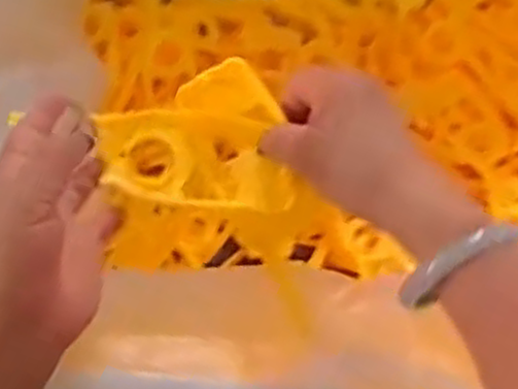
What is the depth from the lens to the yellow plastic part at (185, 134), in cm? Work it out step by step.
Edges: (92, 119), (285, 119)
Actual size across the view ≈ 11.5 cm
Size in the image = 285 - 92 = 193 px
Focal length ≈ 780 px
Distance = focal length × actual size / size in the image = 780 × 11.5 / 193 = 46.5 cm
